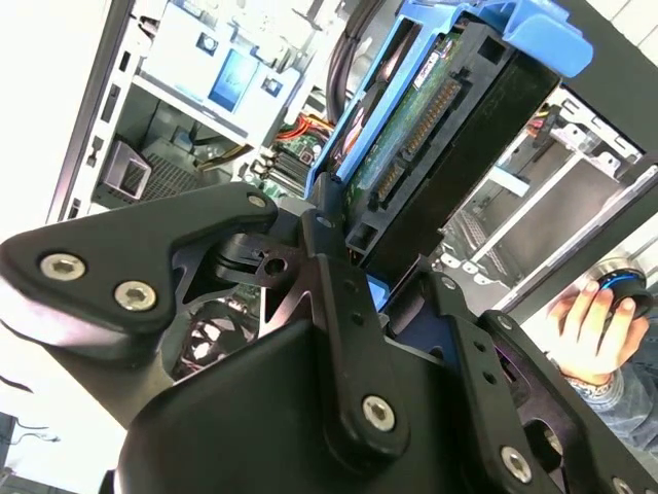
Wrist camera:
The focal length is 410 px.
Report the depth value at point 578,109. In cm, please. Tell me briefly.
Maybe 24.7 cm.
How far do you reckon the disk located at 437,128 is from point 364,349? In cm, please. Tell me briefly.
Somewhere around 7.2 cm.
